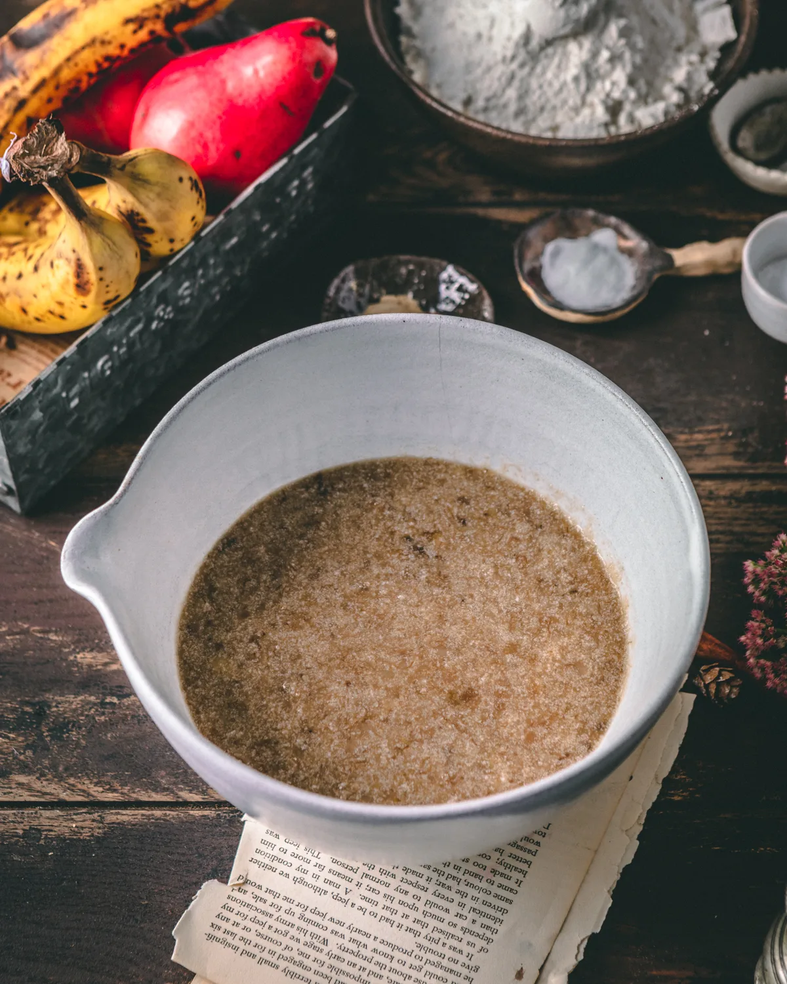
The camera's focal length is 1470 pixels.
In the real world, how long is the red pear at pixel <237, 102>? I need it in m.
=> 0.090
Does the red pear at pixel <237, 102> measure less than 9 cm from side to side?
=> Yes.
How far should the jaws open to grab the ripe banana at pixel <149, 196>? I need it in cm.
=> 3.1
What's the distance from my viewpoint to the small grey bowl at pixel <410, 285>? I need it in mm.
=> 630
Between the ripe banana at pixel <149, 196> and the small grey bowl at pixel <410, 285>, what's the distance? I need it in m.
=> 0.130
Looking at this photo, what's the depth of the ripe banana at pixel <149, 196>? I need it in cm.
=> 54.8
